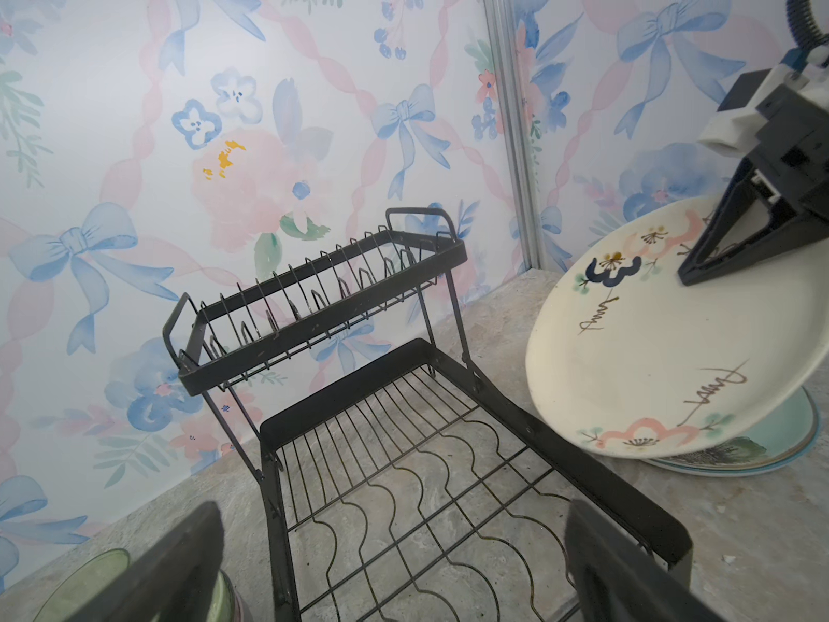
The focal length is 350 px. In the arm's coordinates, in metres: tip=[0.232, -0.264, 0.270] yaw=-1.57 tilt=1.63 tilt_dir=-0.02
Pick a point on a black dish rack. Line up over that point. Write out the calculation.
Black dish rack: pixel (389, 430)
Going straight down, the gripper lands: below the image
Offset right in the image ~ -0.070 m
Offset up in the image ~ 0.325 m
Image right, in the arm's axes = (cos(yaw), sin(yaw)) = (cos(-1.57), sin(-1.57)) = (0.001, -1.000)
Image up, in the arm's axes = (-sin(yaw), cos(yaw)) = (1.000, 0.001)
Move = offset right * image right + offset up * image up = -0.070 * (0.001, -1.000) + 0.325 * (1.000, 0.001) = (0.325, 0.070) m
Goal = tip + move = (0.232, -0.264) + (0.325, 0.070) = (0.557, -0.194) m
Distance to move = sqrt(0.325**2 + 0.070**2) = 0.332 m
Lined up already (within 0.02 m)? 0.332 >= 0.02, so no
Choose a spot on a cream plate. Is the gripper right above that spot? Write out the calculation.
Cream plate: pixel (658, 350)
Going straight down, the gripper lands: below the image
Offset right in the image ~ 0.176 m
Offset up in the image ~ 0.152 m
Image right, in the arm's axes = (cos(yaw), sin(yaw)) = (cos(-1.57), sin(-1.57)) = (0.001, -1.000)
Image up, in the arm's axes = (-sin(yaw), cos(yaw)) = (1.000, 0.001)
Move = offset right * image right + offset up * image up = 0.176 * (0.001, -1.000) + 0.152 * (1.000, 0.001) = (0.152, -0.176) m
Goal = tip + move = (0.232, -0.264) + (0.152, -0.176) = (0.384, -0.440) m
Distance to move = sqrt(0.152**2 + (-0.176)**2) = 0.233 m
Lined up (within 0.02 m)? 0.233 >= 0.02, so no
